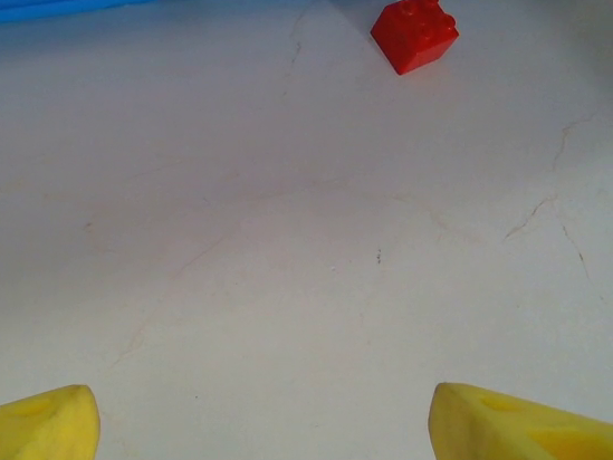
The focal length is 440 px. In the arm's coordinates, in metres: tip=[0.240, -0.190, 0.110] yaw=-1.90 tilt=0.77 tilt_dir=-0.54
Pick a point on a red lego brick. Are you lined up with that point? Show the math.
Red lego brick: at (413, 31)
Spot straight below the gripper: (217, 394)
Error right in the image: about 0.096 m
Error up in the image: about 0.177 m
Image right, in the arm's axes = (cos(yaw), sin(yaw)) = (cos(-1.90), sin(-1.90)) = (-0.323, -0.946)
Image up, in the arm's axes = (-sin(yaw), cos(yaw)) = (0.946, -0.323)
Move = error right * image right + error up * image up = 0.096 * (-0.323, -0.946) + 0.177 * (0.946, -0.323) = (0.136, -0.148) m
New position = tip + move = (0.240, -0.190) + (0.136, -0.148) = (0.376, -0.338) m
Length of the move = sqrt(0.136^2 + (-0.148)^2) = 0.201 m
Lined up (within 0.02 m)? 0.201 >= 0.02, so no
